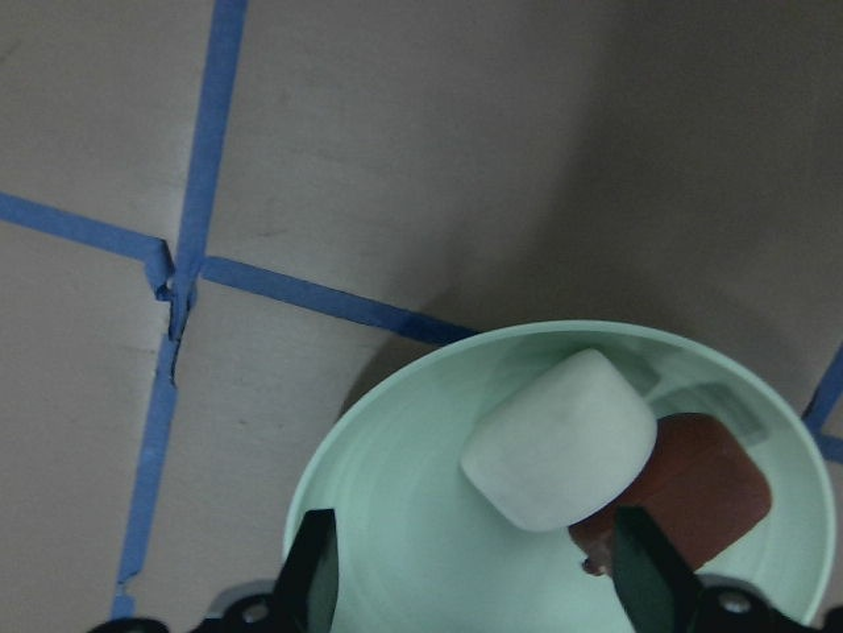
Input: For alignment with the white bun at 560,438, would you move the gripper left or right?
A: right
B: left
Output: A
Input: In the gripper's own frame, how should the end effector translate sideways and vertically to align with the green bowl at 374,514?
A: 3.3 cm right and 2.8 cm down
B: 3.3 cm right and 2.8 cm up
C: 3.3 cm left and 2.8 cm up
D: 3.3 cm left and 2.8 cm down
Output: D
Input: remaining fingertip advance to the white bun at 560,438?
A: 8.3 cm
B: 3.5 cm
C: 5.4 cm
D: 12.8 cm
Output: B
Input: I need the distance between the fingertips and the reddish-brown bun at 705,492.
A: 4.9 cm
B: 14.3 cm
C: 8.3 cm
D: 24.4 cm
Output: C
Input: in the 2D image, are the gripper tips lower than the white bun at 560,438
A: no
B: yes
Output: B
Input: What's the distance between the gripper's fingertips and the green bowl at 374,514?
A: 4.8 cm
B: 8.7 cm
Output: B
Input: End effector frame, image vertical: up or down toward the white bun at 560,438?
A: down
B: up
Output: B
